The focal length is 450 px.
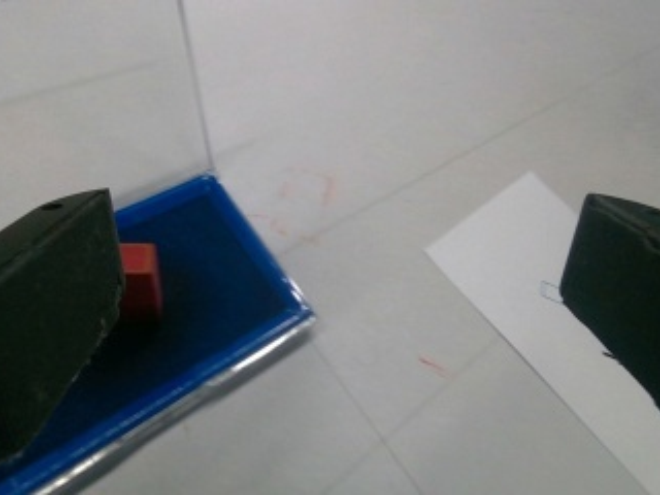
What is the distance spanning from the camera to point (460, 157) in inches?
10.94

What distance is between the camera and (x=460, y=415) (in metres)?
0.195

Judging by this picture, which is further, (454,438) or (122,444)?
(454,438)

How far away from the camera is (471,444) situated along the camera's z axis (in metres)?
0.189

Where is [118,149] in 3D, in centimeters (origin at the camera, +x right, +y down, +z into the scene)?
(-10.7, -5.0, 22.0)

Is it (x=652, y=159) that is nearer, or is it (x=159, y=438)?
(x=159, y=438)

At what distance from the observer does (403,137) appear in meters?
0.275

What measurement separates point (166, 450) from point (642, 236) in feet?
0.522

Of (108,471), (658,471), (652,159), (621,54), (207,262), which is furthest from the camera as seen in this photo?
(621,54)

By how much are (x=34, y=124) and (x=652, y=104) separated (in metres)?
0.436

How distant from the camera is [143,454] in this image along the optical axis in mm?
157

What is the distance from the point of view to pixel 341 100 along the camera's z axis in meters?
0.280

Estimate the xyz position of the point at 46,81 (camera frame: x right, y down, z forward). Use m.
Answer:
(-0.152, -0.089, 0.230)

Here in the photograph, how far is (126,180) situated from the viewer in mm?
213

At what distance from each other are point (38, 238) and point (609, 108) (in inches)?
15.53

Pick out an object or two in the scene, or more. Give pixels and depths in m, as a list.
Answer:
- tray floor [215,279]: 0.182 m
- red block [143,283]: 0.139 m

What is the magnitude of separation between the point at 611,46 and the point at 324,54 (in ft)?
0.894

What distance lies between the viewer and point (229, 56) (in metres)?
0.275
